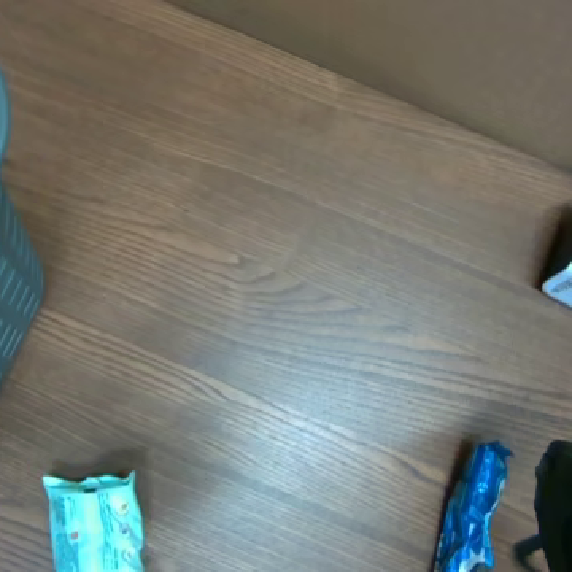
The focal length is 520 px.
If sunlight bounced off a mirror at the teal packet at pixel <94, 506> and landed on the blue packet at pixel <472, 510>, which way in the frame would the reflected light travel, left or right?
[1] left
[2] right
2
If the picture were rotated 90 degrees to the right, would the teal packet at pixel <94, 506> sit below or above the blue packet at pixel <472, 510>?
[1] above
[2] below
1
